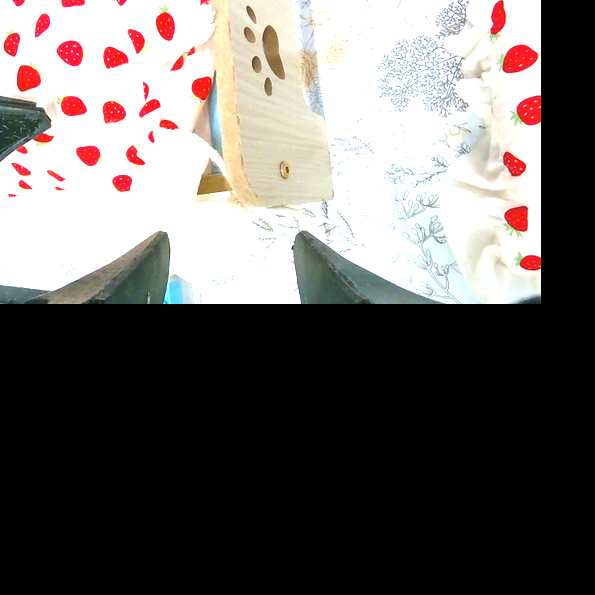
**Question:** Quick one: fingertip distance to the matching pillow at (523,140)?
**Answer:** about 18 centimetres

